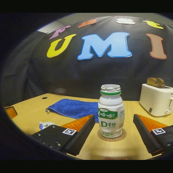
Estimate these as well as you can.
When you look at this photo, can you tell me which of the two, the bottle at (110,111) or the toaster at (158,100), is positioned farther away from the camera that took it?
A) the bottle B) the toaster
B
From the camera's point of view, is the spot at (56,127) or the spot at (68,51) farther away?
A) the spot at (68,51) B) the spot at (56,127)
A
State how much farther from the camera the spot at (91,42) is than the spot at (144,124).
A) 146 millimeters B) 219 millimeters C) 497 millimeters D) 330 millimeters
D
Give an estimate of the distance between the toaster at (158,100) and the bottle at (110,111).
A) 318 millimeters B) 151 millimeters C) 219 millimeters D) 104 millimeters
C
Looking at this photo, what's the depth of the spot at (82,87)?
A) 3171 millimeters B) 975 millimeters C) 1759 millimeters D) 541 millimeters
D
does the camera sit more than 200 millimeters from the spot at (109,55)
A) No B) Yes
B
Could you tell me how far apart the spot at (56,127) and the spot at (68,51) really are?
A) 557 millimeters B) 295 millimeters
A
Work out how far the spot at (125,47) is from the camera's viewpoint.
A) 108 millimeters B) 326 millimeters C) 157 millimeters D) 226 millimeters
B
